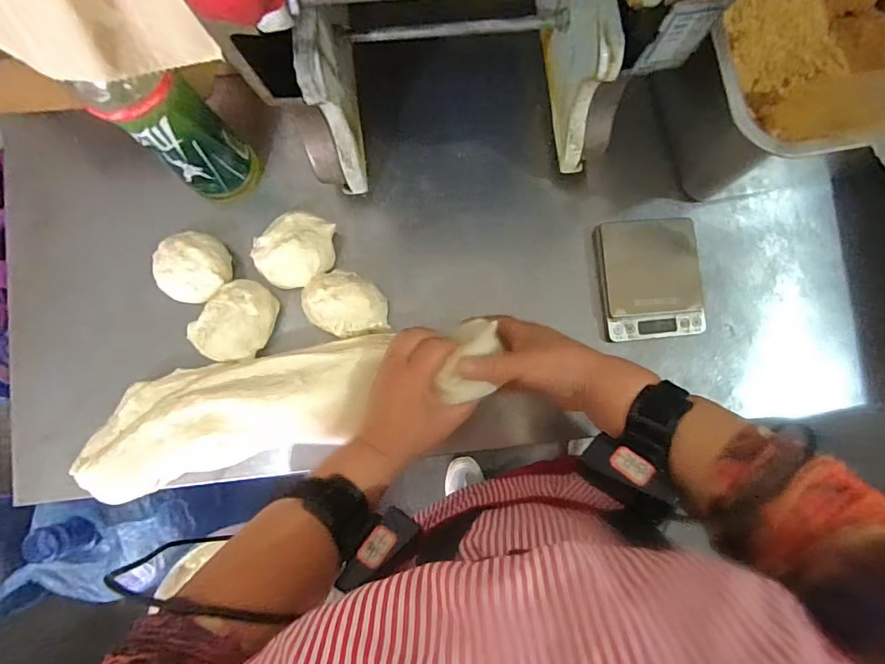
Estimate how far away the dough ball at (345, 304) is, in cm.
47.8
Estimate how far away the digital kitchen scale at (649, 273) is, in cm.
50.5
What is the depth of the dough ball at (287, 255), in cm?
48.1
